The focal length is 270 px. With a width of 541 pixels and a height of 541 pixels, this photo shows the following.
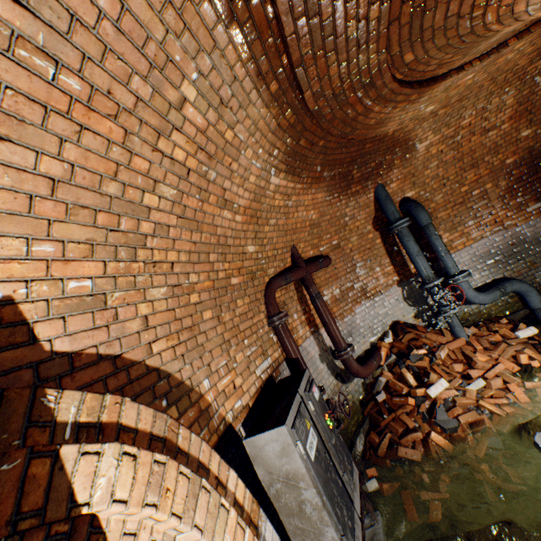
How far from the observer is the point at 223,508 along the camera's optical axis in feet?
4.83

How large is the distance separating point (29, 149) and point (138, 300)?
0.98m

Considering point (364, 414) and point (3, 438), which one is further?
point (364, 414)

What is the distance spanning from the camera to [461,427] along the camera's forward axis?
372 cm

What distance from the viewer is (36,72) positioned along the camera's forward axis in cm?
106

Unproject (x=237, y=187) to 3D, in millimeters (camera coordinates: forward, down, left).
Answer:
(2873, -884, 346)

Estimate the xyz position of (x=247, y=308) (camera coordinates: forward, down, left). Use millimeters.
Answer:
(3434, 477, 295)

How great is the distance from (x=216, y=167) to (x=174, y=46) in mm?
968

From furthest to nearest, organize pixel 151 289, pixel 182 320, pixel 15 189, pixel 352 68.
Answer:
pixel 352 68
pixel 182 320
pixel 151 289
pixel 15 189

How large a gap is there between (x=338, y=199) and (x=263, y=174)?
2347 mm

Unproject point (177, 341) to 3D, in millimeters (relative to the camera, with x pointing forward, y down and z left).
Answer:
(2117, 559, 731)

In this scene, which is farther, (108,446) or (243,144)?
(243,144)

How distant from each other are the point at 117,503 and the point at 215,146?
2.28 m

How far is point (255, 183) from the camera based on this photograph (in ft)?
10.4

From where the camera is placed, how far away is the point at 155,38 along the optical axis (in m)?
1.39

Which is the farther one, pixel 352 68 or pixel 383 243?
pixel 383 243

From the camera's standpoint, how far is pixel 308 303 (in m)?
4.86

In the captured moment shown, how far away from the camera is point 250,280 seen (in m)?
3.60

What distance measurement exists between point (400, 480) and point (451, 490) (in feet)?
1.92

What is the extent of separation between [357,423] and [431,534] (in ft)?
5.83

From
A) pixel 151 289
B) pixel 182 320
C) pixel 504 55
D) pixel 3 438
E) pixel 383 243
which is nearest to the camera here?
pixel 3 438

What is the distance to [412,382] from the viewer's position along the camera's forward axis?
14.5 ft

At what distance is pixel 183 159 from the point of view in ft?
6.55
